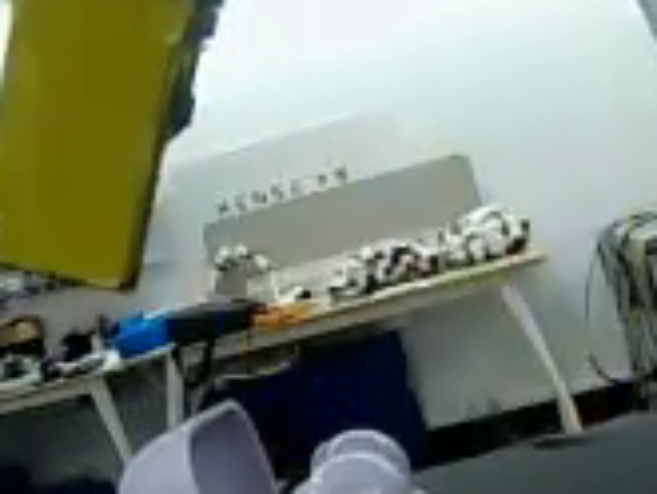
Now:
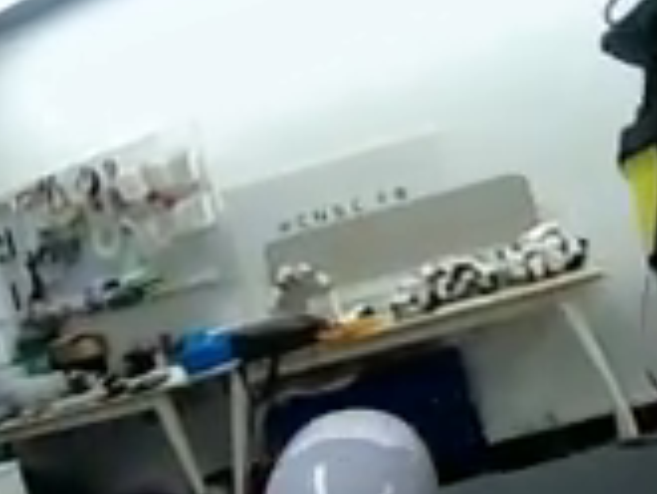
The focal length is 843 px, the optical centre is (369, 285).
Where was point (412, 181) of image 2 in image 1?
[353, 161]
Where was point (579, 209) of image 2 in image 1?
[521, 191]
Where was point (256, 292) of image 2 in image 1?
[195, 275]
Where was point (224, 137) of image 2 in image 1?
hidden
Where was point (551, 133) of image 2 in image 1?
[496, 113]
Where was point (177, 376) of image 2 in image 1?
[112, 360]
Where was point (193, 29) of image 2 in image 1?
hidden
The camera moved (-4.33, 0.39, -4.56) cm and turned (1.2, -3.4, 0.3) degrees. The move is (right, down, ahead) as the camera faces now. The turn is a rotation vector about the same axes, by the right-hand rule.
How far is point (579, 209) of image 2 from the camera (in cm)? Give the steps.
Match in image 1: (521, 191)
Lens distortion: small
Without the rotation = (521, 191) rotated by (-1.2, 3.4, -0.3) degrees = (572, 207)
Disparity in x = 572 − 579 = -7 px, too small to triangulate
Depth by eye ≈ 303.8 cm
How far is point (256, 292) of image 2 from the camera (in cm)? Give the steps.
Match in image 1: (195, 275)
Lens distortion: small
Without the rotation = (195, 275) rotated by (-1.2, 3.4, -0.3) degrees = (247, 293)
Disparity in x = 247 − 256 = -9 px, too small to triangulate
Depth by eye ≈ 332.2 cm
